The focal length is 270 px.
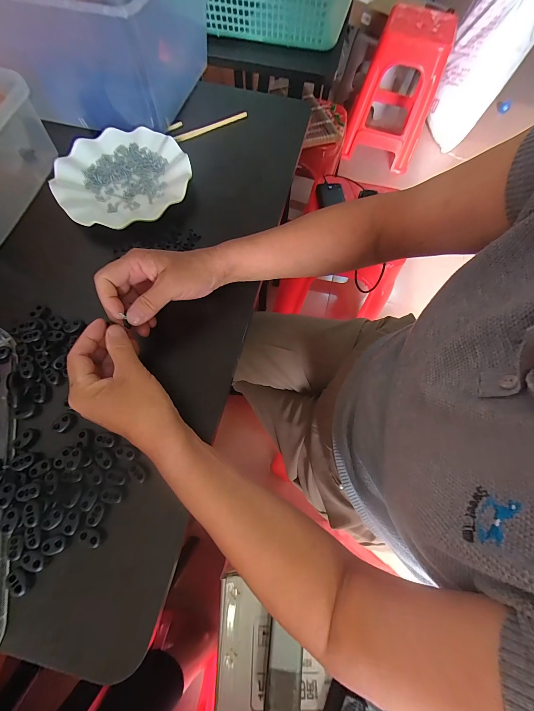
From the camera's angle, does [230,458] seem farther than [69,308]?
Yes

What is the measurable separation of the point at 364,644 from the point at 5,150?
0.720m

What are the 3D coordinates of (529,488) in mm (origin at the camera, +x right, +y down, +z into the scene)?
(144, 73, 149)

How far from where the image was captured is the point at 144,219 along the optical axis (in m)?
0.358

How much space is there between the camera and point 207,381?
396 mm

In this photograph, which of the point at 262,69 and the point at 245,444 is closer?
the point at 262,69

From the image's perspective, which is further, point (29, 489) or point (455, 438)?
point (29, 489)

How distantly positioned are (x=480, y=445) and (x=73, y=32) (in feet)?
2.001

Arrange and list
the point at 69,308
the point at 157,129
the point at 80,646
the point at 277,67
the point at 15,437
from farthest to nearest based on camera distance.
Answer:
the point at 277,67 → the point at 157,129 → the point at 69,308 → the point at 15,437 → the point at 80,646

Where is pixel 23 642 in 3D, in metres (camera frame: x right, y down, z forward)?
(-0.203, 0.240, 0.227)

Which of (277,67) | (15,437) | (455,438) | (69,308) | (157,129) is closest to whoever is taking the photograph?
(455,438)

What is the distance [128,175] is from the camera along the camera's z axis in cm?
40.6

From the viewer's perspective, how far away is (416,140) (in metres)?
1.465

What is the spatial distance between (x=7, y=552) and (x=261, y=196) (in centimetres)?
52.7

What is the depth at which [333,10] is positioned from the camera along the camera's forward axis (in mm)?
483

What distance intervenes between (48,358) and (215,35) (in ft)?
2.333

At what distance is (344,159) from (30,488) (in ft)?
6.219

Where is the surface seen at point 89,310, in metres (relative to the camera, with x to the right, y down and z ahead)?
(-0.220, -0.055, 0.336)

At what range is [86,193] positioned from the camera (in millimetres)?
392

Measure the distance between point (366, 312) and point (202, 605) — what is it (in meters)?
1.056

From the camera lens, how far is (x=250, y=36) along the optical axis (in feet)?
1.798

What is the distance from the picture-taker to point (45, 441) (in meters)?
0.287

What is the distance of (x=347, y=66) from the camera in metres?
1.576
